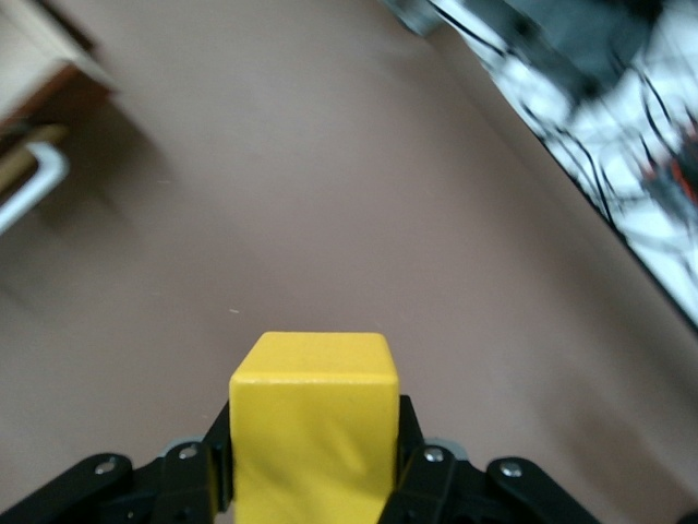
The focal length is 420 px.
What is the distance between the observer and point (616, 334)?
0.59m

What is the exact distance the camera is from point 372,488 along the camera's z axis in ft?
0.42

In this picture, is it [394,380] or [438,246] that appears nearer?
[394,380]

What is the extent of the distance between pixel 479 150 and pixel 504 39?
13.3 centimetres

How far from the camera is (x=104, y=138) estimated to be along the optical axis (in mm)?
525

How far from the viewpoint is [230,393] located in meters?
0.13

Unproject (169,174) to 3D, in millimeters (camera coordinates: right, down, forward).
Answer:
(-232, -114, 535)

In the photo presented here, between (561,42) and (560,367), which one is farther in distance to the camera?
(560,367)

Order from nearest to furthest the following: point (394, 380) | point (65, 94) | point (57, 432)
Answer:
point (394, 380), point (65, 94), point (57, 432)

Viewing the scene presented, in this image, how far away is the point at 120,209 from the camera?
0.53 meters

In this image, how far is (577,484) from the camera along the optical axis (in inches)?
23.72

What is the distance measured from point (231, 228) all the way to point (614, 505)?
0.67 m

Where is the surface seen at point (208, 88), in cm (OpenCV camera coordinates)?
(-18.1, -22.1, 53.1)

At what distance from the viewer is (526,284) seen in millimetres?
577

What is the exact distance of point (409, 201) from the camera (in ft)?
1.83

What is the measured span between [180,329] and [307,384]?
474 millimetres

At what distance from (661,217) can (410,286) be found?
0.31 m

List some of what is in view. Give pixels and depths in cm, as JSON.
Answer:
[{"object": "yellow block", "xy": [313, 420], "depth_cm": 12.8}]
